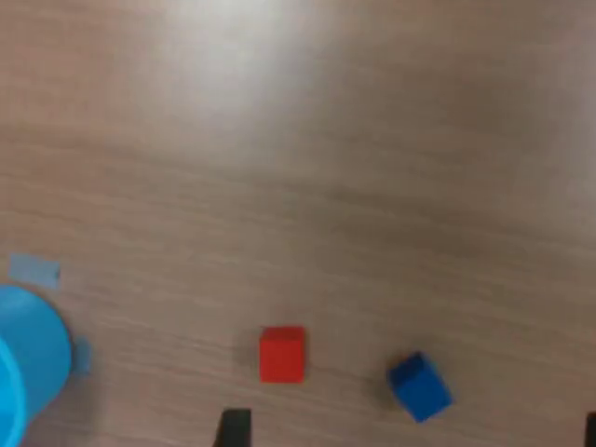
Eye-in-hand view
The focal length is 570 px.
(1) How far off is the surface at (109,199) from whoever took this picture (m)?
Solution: 0.352 meters.
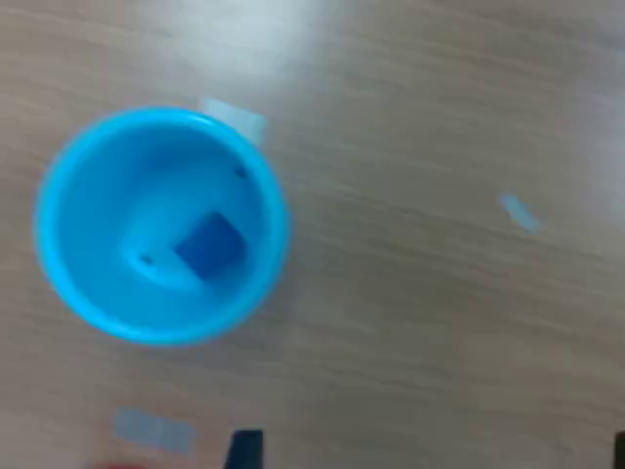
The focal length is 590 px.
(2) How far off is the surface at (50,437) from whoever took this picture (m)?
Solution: 0.335 meters.
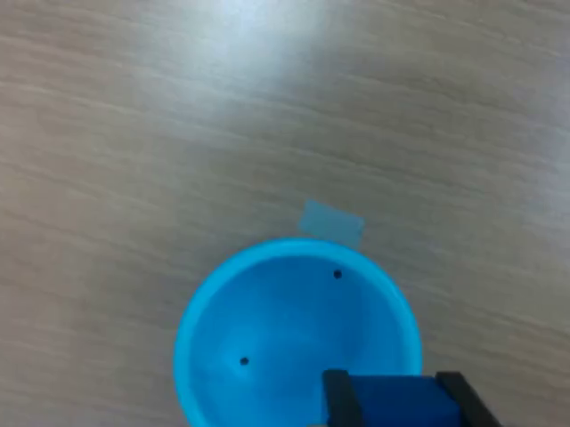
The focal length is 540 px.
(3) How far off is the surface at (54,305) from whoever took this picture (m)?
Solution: 0.289 meters.
